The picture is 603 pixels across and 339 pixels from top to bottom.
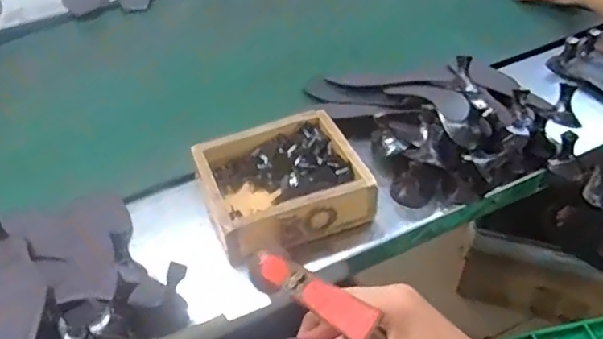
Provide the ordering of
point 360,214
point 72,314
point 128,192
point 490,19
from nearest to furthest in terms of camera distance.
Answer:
point 72,314 < point 360,214 < point 490,19 < point 128,192

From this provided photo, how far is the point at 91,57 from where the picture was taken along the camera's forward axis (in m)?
1.13

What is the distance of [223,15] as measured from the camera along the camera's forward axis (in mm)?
1203

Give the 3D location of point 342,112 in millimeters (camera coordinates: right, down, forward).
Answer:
(58, -84, 799)

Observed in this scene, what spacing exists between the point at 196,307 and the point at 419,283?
3.198ft

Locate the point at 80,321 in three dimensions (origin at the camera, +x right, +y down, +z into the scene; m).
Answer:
(-0.206, 0.141, 0.509)

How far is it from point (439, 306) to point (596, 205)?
1.564 feet

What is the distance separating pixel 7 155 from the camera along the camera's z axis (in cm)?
107.9

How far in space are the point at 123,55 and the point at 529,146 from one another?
82.5 centimetres

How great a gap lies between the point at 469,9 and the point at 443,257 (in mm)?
690

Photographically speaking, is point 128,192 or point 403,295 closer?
point 403,295

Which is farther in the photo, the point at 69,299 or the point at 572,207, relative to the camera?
the point at 572,207

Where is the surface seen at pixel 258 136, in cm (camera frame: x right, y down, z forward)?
(-5.5, -4.2, 68.3)

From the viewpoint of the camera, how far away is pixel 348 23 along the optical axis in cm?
122.2

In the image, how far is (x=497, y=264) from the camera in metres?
1.38

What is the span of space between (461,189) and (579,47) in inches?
13.56

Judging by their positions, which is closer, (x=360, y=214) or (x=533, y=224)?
(x=360, y=214)

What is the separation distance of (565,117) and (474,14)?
0.49 m

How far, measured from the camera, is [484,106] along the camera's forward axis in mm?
648

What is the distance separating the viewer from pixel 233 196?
0.67m

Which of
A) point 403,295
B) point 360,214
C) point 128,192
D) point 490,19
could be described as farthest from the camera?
point 128,192

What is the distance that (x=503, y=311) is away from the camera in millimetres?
1458

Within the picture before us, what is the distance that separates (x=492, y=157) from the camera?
642 millimetres
